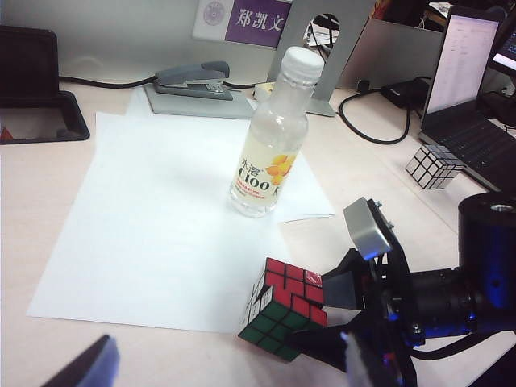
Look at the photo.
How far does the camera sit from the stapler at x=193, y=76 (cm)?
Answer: 60.9 centimetres.
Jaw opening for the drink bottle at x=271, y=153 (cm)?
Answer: 6.2 centimetres.
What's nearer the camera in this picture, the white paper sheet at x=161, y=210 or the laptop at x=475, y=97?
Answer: The white paper sheet.
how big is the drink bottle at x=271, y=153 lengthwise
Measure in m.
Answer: 0.204 metres.
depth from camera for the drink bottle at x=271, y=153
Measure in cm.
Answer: 39.9 centimetres.
